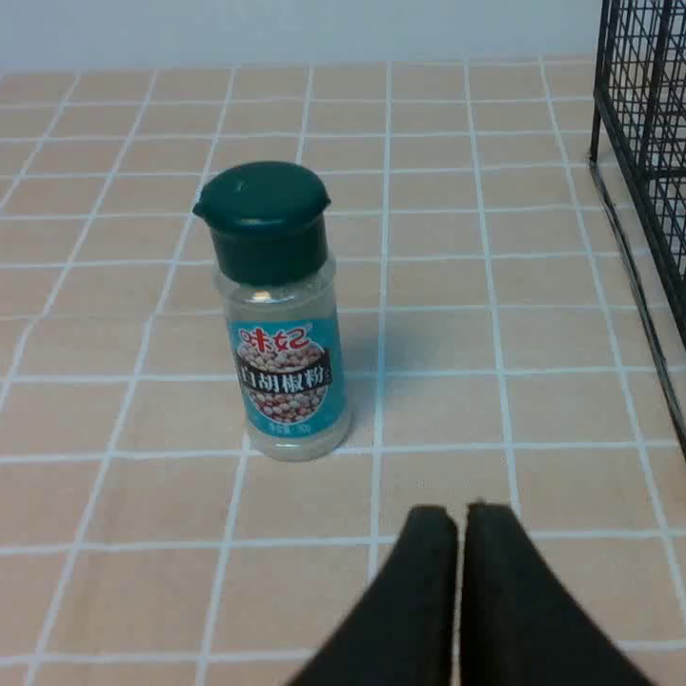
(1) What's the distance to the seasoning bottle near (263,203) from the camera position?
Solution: 249 millimeters
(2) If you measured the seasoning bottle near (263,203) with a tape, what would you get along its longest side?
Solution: 103 millimeters
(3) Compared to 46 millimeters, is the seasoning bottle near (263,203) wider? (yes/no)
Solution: No
